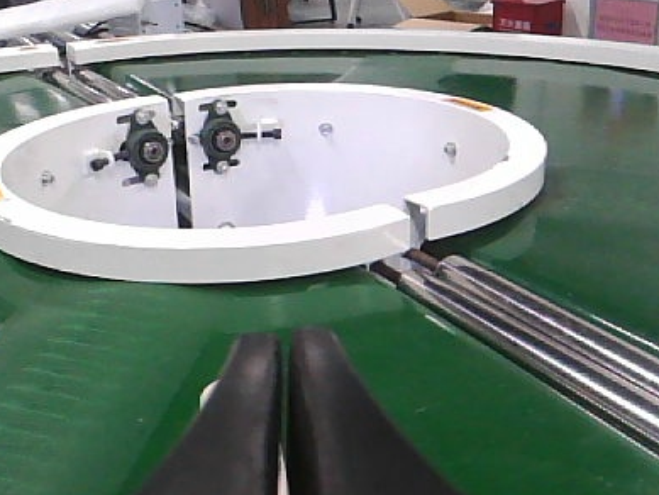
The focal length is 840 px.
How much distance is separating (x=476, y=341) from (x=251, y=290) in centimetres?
18.3

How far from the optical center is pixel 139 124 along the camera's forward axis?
3.612 ft

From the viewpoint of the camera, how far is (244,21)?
83.08 inches

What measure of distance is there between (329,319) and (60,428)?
21.6cm

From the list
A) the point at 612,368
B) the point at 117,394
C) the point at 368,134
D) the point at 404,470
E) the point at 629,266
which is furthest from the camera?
the point at 368,134

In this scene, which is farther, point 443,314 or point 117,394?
point 443,314

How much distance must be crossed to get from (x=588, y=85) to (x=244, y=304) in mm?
936

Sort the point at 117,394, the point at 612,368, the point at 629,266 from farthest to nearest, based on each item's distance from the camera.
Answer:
the point at 629,266, the point at 612,368, the point at 117,394

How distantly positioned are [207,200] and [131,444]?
73.0cm

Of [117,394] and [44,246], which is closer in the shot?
[117,394]

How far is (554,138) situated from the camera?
3.662ft

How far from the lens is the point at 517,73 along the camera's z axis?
148.3 cm

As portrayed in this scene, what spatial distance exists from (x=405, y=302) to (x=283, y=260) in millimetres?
104

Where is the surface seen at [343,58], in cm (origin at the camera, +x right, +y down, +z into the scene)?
(2.8, -37.5, 163.6)

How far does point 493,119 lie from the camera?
102.5 cm

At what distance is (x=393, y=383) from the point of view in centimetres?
56.2

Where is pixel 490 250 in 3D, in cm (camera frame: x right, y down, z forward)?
(14.5, 0.1, 77.0)

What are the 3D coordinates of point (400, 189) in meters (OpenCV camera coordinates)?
(0.099, -0.081, 1.160)

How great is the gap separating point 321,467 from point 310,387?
0.016m

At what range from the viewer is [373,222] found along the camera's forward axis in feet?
2.343

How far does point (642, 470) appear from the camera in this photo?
1.591ft

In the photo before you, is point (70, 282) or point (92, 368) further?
point (70, 282)

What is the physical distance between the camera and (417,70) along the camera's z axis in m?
1.527
